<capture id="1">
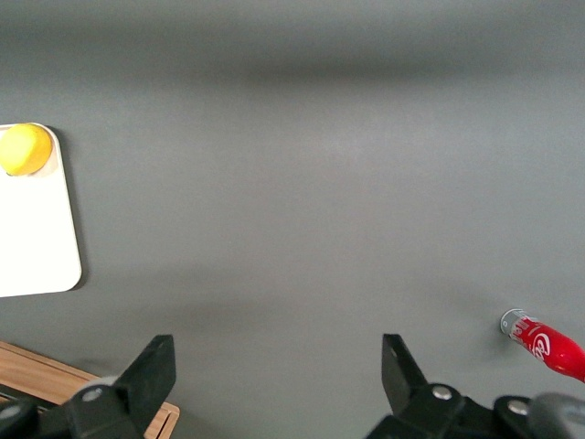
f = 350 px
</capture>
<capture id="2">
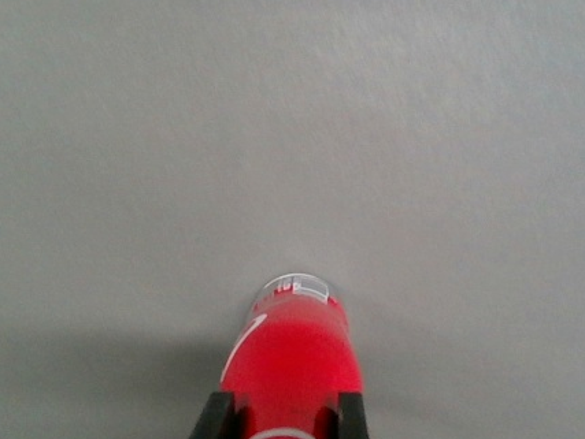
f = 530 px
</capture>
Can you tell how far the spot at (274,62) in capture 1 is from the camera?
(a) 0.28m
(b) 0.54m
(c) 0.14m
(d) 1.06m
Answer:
b
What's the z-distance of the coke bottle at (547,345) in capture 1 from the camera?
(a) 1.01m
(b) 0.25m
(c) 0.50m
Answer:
c
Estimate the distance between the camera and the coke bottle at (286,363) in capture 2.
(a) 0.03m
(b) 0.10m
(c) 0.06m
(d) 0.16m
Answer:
d
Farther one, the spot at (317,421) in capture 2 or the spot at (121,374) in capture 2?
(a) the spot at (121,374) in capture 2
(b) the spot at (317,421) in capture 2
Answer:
a
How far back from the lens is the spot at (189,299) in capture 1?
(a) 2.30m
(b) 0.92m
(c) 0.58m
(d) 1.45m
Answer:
c
